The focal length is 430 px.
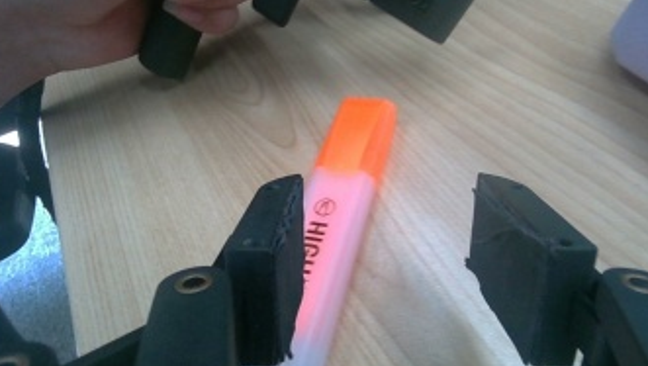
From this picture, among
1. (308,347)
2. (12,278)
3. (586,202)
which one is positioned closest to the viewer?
(308,347)

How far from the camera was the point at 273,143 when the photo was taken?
0.187 meters

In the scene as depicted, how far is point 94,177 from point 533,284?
0.187 metres

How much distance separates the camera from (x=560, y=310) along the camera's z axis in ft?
0.225

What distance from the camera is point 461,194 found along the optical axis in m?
0.151

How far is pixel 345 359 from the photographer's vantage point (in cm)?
12.3

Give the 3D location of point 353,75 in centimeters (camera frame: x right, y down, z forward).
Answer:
(1.5, -5.2, 20.7)

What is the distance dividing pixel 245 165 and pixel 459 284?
9.9 cm

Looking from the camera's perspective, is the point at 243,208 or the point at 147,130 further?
the point at 147,130

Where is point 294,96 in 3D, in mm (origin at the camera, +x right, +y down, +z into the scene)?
(-14, -41, 205)

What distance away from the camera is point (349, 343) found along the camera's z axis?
0.126 m

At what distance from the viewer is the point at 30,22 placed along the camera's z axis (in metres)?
0.179

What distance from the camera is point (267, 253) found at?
0.071m

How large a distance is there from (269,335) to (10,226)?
21.0cm

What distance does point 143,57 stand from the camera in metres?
0.212

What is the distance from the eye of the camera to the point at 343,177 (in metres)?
0.149

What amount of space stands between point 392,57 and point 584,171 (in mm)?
104

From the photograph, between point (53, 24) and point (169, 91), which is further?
point (169, 91)

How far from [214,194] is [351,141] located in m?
0.060

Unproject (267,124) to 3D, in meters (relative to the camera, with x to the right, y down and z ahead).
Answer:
(-0.025, -0.027, 0.196)

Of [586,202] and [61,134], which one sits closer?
[586,202]

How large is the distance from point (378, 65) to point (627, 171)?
0.117 meters

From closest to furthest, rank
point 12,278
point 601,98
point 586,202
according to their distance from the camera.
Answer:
point 586,202
point 601,98
point 12,278
